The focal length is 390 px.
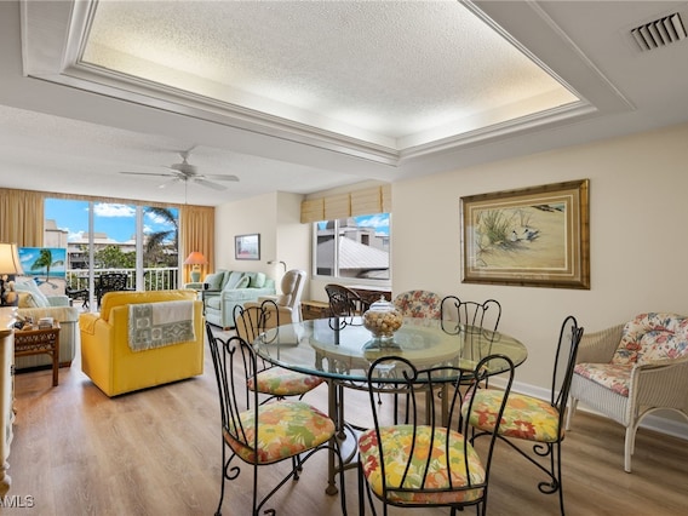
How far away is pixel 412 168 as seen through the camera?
399 cm

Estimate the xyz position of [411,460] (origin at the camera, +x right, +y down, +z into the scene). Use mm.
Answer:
(250, 756, 1441)

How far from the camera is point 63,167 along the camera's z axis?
5.00m

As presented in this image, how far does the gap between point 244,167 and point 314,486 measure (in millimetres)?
3914

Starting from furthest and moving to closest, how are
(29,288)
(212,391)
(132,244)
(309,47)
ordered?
1. (132,244)
2. (29,288)
3. (212,391)
4. (309,47)

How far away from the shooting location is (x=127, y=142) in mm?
3889

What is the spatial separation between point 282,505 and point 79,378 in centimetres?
303

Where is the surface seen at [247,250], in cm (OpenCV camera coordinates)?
(-187, -15, 743)

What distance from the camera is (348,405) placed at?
319 cm

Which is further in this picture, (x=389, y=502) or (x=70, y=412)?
(x=70, y=412)

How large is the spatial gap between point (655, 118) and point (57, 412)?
4871 mm

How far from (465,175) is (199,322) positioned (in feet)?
10.0

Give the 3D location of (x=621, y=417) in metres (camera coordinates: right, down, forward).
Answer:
(1.68, 0.96, 2.36)

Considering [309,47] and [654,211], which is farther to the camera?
[654,211]

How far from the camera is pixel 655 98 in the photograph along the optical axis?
7.47 feet

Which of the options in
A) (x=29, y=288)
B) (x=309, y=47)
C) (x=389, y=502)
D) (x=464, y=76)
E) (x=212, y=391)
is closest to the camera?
(x=389, y=502)

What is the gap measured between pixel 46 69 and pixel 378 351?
2229 mm

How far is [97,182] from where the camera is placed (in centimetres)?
590

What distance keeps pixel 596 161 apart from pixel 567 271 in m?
0.90

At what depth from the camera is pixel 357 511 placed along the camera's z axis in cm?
191

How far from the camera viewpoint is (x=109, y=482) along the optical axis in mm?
2107

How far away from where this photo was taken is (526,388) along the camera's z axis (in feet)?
11.6

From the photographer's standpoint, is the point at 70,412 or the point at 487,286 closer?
the point at 70,412
